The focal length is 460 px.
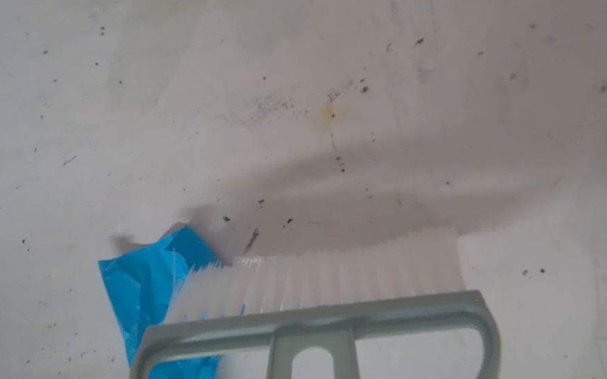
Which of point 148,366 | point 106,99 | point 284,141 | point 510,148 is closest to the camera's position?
point 148,366

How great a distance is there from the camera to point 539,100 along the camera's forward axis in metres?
0.173

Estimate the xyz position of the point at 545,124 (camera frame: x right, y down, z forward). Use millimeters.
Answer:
(90, -22, 172)

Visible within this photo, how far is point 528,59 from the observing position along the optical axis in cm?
17.6

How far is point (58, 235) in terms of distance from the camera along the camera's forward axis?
21.5 cm

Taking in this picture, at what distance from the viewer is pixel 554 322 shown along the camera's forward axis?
164 mm

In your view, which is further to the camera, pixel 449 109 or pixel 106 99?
pixel 106 99

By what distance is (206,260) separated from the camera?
19.5 cm

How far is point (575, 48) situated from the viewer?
0.172 m

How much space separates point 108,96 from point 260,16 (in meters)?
0.077

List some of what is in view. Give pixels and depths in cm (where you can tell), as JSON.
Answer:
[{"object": "table", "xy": [451, 44], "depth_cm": 18.3}, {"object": "scrap", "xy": [152, 307]}]

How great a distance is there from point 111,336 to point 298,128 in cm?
11.9

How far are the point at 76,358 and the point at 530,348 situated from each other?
0.631 ft

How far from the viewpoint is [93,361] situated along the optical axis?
0.205m

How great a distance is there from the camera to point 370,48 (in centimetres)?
19.0

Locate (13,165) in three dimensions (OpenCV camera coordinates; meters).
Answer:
(-0.138, -0.010, 0.225)

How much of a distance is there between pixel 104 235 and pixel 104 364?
5.4 centimetres

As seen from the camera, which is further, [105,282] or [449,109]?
[105,282]
